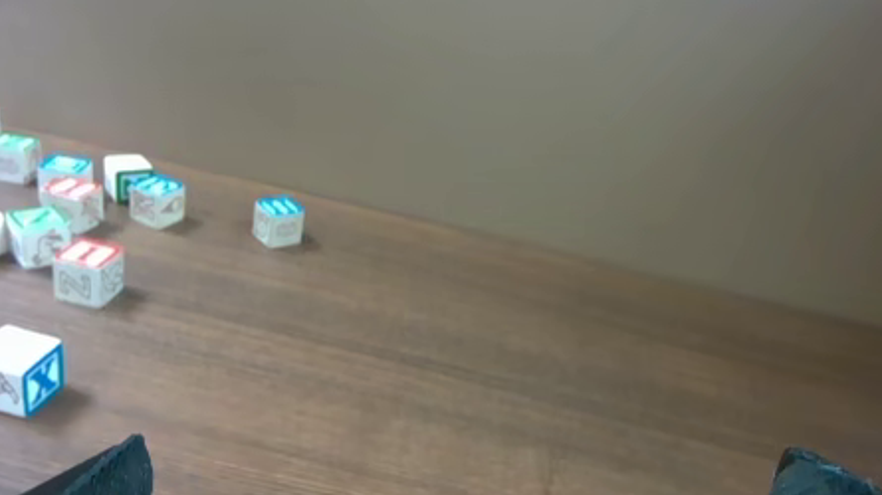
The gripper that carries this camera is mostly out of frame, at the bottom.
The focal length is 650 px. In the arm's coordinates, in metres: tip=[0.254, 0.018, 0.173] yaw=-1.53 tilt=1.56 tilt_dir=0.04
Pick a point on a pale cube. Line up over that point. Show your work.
Pale cube: at (12, 365)
Spot straight below the gripper: below the image
Offset right in the image ~ -0.183 m
Offset up in the image ~ 0.178 m
Image right, in the arm's axes = (cos(yaw), sin(yaw)) = (cos(-1.53), sin(-1.53)) = (0.041, -0.999)
Image up, in the arm's axes = (-sin(yaw), cos(yaw)) = (0.999, 0.041)
Move = offset right * image right + offset up * image up = -0.183 * (0.041, -0.999) + 0.178 * (0.999, 0.041) = (0.170, 0.190) m
Target = tip + move = (0.254, 0.018) + (0.170, 0.190) = (0.424, 0.208) m
Length of the move = sqrt(0.170**2 + 0.190**2) = 0.255 m
Lined up already (within 0.02 m)? 0.255 >= 0.02, so no
